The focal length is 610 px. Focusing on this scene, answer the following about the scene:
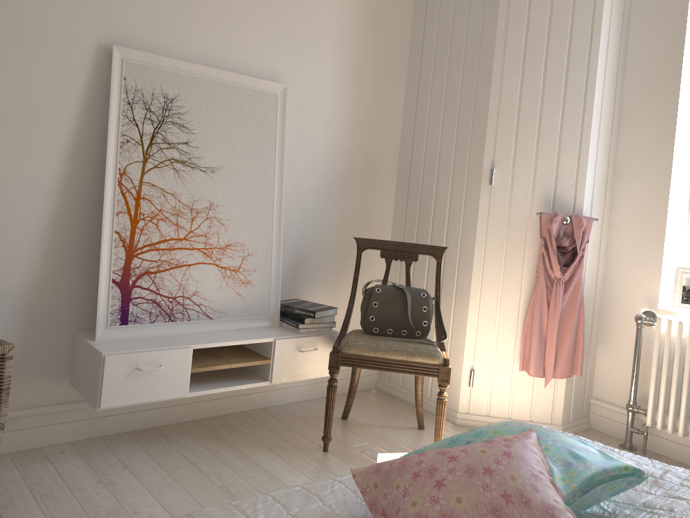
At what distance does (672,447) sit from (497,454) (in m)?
2.37

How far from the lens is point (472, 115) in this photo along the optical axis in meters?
3.14

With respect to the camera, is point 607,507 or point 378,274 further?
point 378,274

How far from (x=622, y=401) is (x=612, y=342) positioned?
29 cm

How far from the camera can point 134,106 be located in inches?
97.3

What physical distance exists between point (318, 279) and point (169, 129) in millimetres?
1147

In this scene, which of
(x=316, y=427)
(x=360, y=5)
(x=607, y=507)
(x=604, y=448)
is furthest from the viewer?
(x=360, y=5)

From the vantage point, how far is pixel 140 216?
251cm

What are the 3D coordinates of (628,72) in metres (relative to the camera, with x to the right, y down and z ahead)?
(1.50, -0.98, 3.16)

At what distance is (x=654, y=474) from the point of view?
147 cm

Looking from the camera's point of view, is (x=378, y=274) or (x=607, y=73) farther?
(x=378, y=274)

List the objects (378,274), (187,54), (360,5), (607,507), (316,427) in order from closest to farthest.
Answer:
(607,507) → (187,54) → (316,427) → (360,5) → (378,274)

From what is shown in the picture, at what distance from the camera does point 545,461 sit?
3.97ft

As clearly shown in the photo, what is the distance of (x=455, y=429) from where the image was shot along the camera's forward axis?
315cm

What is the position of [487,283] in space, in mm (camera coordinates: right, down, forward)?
(723, 122, 3146)

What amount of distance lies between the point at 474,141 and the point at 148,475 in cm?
211

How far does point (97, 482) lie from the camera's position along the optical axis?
228 centimetres

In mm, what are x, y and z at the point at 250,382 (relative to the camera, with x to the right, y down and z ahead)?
(-409, 530, 2735)

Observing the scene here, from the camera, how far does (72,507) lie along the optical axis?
210 cm

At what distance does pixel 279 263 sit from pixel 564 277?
140 centimetres

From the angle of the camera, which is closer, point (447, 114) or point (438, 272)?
point (438, 272)

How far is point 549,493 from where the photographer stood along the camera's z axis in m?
1.07

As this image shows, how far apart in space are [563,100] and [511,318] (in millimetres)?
1132
